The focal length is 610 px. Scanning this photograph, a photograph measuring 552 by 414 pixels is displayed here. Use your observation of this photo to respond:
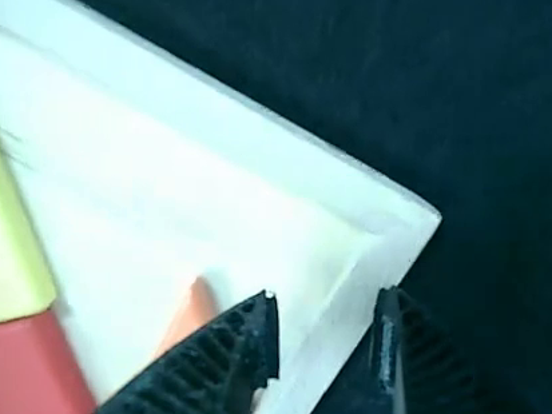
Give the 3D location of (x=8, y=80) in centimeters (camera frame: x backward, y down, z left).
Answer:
(-12.5, -2.5, 5.2)

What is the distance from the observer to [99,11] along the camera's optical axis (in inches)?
4.75

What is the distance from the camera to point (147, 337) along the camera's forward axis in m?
0.141

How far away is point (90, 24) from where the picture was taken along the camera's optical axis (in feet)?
0.385

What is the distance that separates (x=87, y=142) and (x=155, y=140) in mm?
14

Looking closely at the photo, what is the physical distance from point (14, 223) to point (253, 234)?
0.050 metres

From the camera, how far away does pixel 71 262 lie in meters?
0.137

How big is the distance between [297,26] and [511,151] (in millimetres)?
49

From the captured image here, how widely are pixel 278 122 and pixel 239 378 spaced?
0.050m

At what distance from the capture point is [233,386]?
0.101 m

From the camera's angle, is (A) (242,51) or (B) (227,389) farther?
(A) (242,51)

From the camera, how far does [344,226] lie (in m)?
0.128

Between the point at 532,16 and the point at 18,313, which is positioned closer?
the point at 532,16

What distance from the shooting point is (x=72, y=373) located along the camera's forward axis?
0.142 metres

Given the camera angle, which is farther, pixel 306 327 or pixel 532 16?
pixel 306 327

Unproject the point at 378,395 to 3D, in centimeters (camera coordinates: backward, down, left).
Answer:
(-14.0, 4.4, -2.4)

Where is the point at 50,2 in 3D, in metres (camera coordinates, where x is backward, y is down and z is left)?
(-0.115, -0.037, 0.041)

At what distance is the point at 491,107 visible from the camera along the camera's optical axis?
0.119 m

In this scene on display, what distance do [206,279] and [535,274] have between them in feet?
0.235

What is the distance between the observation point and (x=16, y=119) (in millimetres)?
128

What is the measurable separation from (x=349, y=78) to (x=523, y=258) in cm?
5.3
